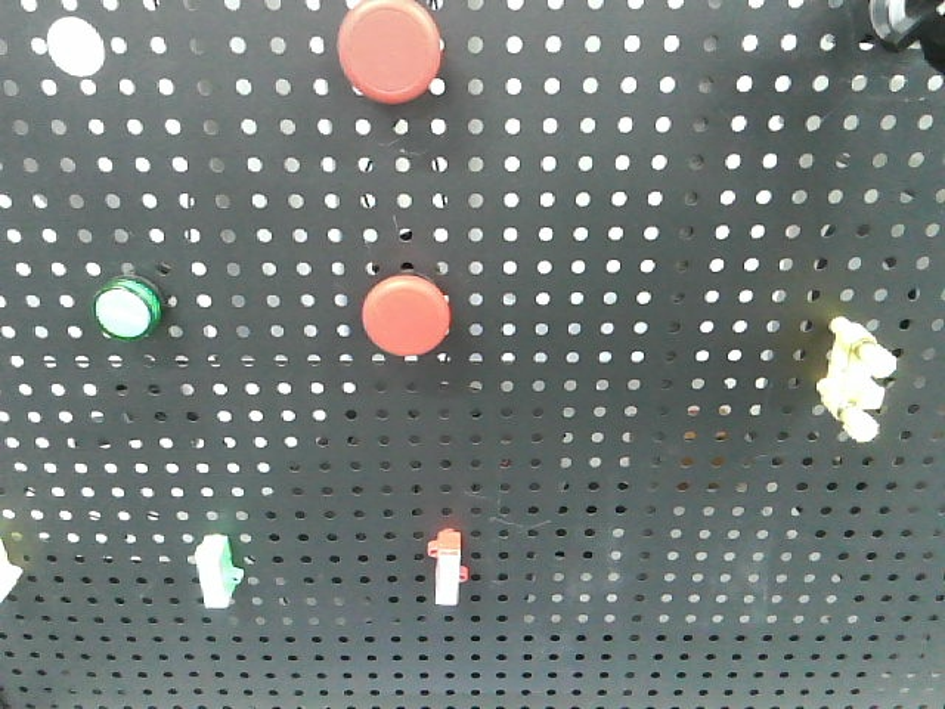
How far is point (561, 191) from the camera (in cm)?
31.8
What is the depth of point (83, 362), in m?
0.355
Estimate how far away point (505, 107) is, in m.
0.304
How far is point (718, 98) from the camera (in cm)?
30.4
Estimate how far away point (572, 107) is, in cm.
30.5
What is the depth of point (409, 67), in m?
0.275
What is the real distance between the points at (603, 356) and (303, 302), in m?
0.146
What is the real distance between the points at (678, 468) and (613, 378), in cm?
6.8
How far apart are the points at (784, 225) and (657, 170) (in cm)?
6.5
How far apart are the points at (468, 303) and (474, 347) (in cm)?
2.4
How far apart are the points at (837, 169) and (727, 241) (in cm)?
5.4
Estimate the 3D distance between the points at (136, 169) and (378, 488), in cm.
19.3
